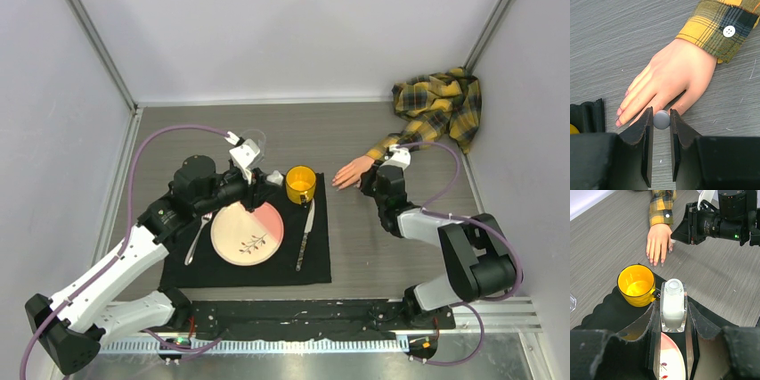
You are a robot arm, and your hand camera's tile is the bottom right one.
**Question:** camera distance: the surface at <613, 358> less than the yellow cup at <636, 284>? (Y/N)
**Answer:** Y

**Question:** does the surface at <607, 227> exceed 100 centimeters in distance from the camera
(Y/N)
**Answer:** N

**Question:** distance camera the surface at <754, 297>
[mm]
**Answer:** About 453 millimeters from the camera.

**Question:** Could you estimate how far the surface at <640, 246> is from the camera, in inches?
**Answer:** About 20.9 inches.

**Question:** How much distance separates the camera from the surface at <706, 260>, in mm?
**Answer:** 509 millimeters.

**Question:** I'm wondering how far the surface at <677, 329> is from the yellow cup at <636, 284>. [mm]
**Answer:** It's about 340 millimeters.

